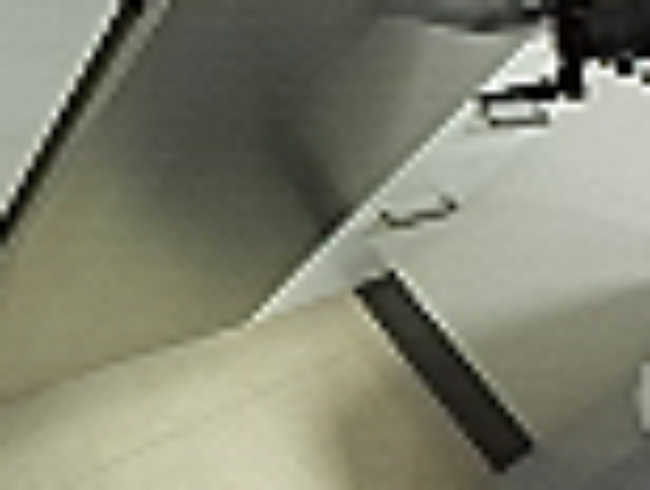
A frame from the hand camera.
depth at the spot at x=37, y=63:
46 centimetres
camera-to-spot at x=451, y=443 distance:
162 centimetres
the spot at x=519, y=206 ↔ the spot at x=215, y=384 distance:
68 centimetres
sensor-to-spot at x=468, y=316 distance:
163 centimetres
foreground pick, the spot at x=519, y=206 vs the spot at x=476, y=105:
The spot at x=476, y=105
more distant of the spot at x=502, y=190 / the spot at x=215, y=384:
The spot at x=502, y=190
